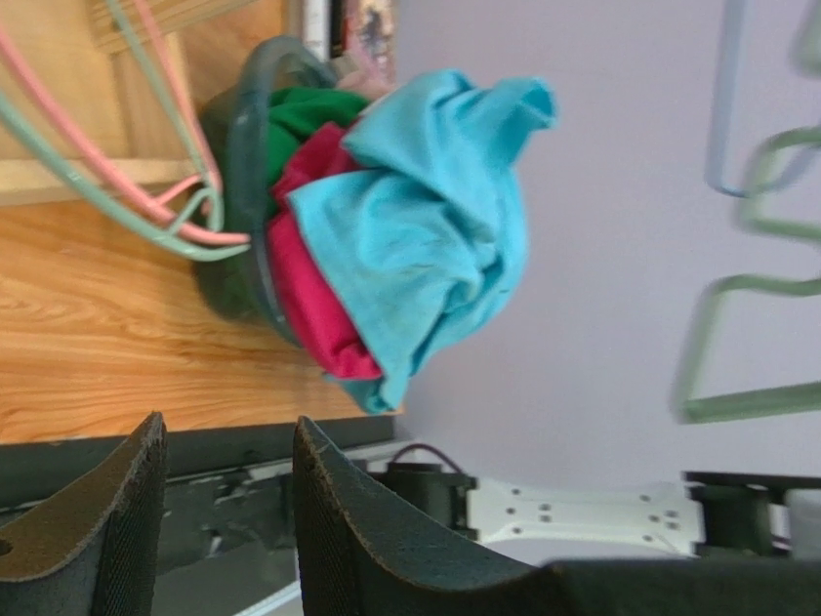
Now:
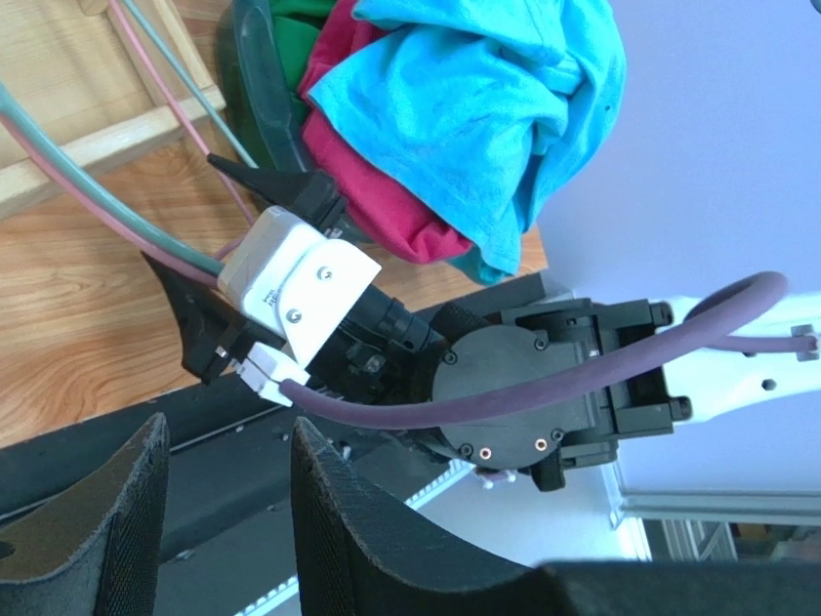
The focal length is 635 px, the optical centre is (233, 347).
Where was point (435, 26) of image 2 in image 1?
[408, 177]
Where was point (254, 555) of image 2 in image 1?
out of view
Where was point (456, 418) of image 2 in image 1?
hidden
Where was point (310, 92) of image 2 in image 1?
[289, 195]
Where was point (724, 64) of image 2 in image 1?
[569, 287]
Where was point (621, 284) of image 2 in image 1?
[458, 443]
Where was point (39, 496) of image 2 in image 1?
out of view
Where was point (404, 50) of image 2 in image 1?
[377, 187]
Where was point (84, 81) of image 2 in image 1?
[79, 109]
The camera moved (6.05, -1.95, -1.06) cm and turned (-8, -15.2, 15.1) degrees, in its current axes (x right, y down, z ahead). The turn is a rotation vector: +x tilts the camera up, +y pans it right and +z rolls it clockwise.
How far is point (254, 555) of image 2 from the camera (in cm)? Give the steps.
Match in image 1: out of view, so can't triangulate
Depth ≈ 44.2 cm
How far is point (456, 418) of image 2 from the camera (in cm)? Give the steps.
Match in image 1: hidden, so can't triangulate
Depth ≈ 22.6 cm
